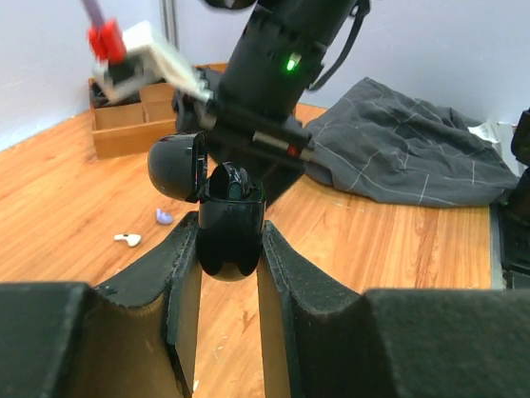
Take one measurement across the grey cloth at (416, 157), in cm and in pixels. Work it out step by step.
Physical size ~ 27.2 cm
Opposite edges: (316, 120), (505, 190)
Size in the image = sqrt((505 - 316)**2 + (190 - 120)**2) = 202 px
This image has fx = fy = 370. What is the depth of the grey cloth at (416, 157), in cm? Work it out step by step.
Depth = focal length * physical size / size in the image = 370 * 27.2 / 202 = 49.8 cm
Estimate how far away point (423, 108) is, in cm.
60.3
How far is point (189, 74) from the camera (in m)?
0.239
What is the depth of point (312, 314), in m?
0.043
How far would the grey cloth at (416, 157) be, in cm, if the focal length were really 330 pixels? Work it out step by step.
Depth = focal length * physical size / size in the image = 330 * 27.2 / 202 = 44.4 cm
